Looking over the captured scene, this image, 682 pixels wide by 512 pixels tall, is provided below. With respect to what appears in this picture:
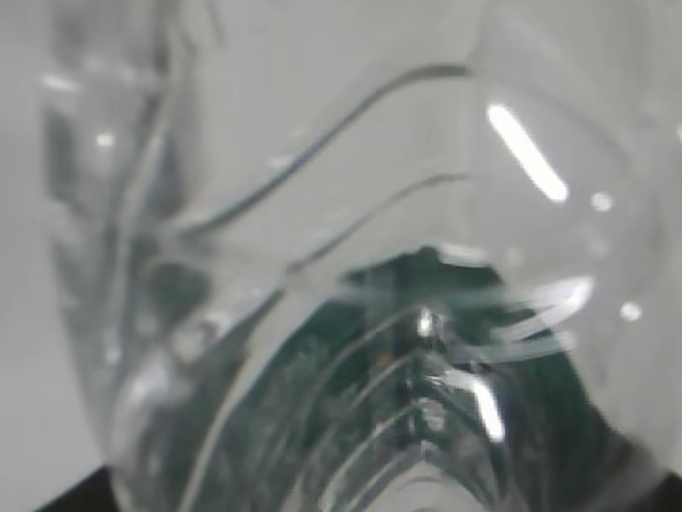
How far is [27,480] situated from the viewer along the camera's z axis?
270 mm

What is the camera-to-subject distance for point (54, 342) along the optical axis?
0.257 metres

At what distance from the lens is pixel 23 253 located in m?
0.231

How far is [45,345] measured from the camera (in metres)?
0.254

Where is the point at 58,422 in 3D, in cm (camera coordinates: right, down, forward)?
(-10.7, 6.3, 27.3)

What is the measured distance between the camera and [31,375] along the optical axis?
253 millimetres

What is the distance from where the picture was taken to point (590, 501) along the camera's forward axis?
0.251ft

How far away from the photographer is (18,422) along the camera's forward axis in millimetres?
256

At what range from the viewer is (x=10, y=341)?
240mm

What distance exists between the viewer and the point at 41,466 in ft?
0.899
